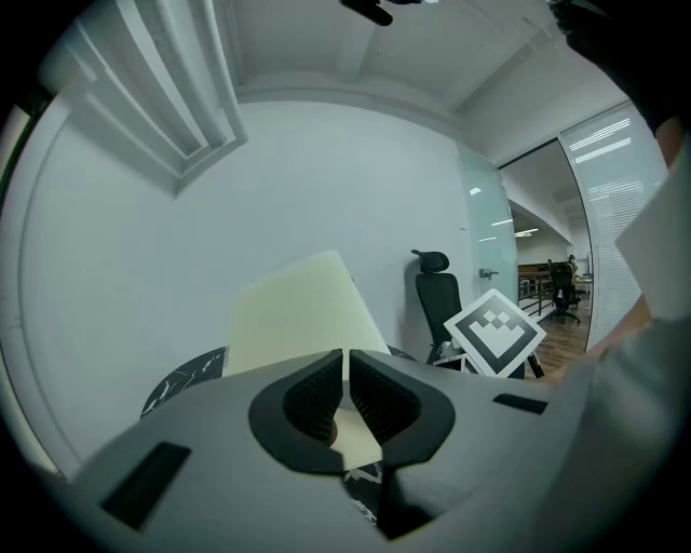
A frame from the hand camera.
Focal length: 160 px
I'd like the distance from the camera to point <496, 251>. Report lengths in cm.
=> 143.1 cm.
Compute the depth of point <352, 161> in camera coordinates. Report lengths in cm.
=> 109.6 cm.
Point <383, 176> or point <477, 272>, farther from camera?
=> Point <477, 272>.
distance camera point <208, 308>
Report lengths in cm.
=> 85.2 cm.
